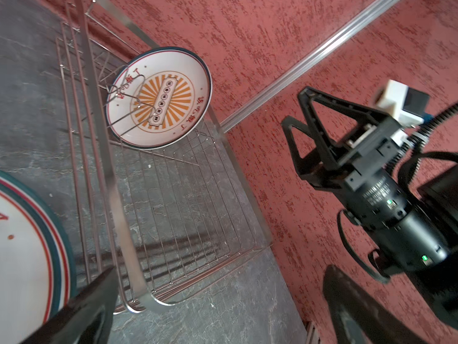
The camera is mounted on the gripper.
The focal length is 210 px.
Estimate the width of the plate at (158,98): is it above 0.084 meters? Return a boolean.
True

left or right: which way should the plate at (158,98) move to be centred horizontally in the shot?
Right

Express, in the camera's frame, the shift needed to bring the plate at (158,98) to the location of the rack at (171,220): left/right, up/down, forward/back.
0.016 meters to the right / 0.193 meters down / 0.019 meters forward

